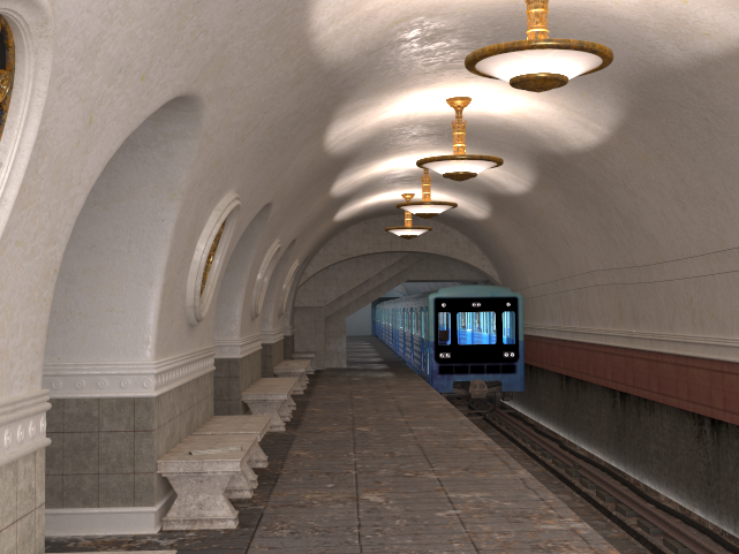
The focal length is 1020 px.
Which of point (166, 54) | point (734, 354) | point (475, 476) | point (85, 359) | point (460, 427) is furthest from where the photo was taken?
point (460, 427)

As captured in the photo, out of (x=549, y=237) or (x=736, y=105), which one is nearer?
(x=736, y=105)

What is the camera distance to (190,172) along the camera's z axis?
23.1 ft

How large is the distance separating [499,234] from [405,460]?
12.0 metres

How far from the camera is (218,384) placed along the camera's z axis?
528 inches

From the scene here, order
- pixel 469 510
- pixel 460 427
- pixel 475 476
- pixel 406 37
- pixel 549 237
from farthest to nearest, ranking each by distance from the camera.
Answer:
pixel 549 237, pixel 460 427, pixel 475 476, pixel 406 37, pixel 469 510

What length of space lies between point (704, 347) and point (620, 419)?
4396 mm

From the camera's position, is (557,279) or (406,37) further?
(557,279)

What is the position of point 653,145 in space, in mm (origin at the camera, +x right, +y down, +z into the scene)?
(3009, -1394, 10733)

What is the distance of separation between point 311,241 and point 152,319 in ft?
46.7

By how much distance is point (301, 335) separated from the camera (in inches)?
1087

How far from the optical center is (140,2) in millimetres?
4263

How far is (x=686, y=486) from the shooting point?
12933 mm

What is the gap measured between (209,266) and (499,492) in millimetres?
3302

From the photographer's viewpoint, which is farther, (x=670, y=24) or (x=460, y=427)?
(x=460, y=427)

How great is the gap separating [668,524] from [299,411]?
6.51m

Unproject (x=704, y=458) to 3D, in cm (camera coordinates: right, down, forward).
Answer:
(404, 219, 1224)

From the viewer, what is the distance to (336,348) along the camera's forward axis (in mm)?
28447

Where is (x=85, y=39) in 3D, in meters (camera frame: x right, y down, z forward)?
(-1.10, -0.92, 3.97)

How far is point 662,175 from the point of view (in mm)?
11220

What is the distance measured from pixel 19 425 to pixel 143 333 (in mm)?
3086

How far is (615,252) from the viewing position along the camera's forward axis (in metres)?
14.8

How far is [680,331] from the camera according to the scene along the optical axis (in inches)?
501
